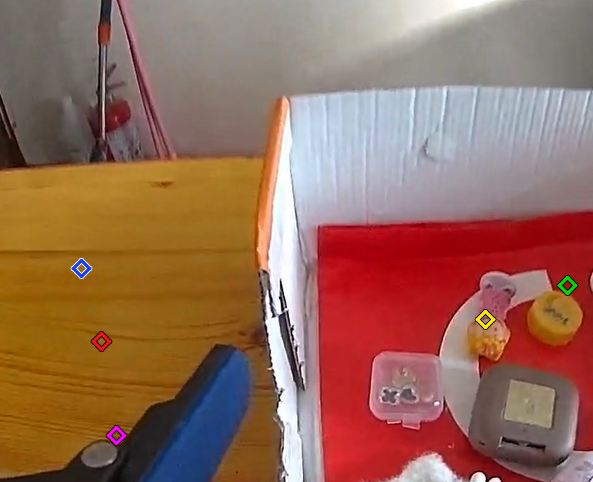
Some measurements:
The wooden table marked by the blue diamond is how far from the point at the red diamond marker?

6.7 centimetres

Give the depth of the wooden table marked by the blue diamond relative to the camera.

33.3 centimetres

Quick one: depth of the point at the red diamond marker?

28.9 centimetres

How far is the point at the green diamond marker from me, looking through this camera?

27.7 centimetres

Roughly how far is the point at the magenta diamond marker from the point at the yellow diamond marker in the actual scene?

20.7 centimetres

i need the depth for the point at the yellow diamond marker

25.7 centimetres

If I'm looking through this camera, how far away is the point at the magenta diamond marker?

24.6 centimetres

